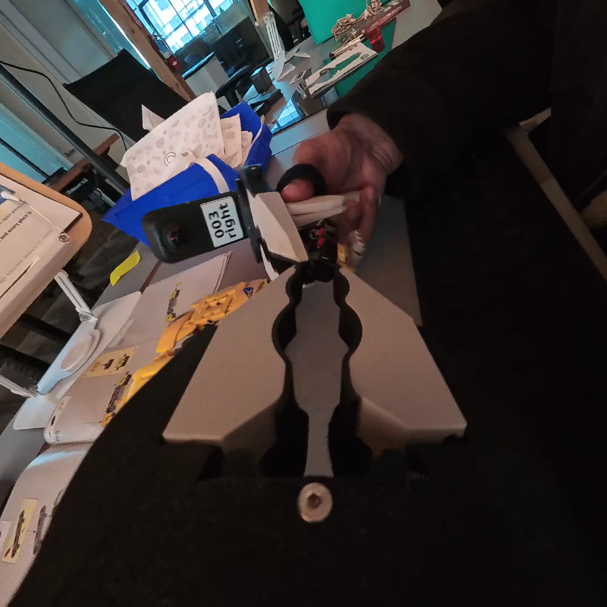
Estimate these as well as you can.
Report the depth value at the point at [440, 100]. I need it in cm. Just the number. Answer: 23.3
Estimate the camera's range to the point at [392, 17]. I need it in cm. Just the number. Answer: 78.5
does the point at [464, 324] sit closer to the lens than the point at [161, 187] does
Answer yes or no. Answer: yes
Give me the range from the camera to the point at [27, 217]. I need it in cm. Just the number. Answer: 42.2
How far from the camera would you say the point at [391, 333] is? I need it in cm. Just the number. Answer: 9.1
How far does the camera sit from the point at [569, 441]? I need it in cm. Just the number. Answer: 12.3
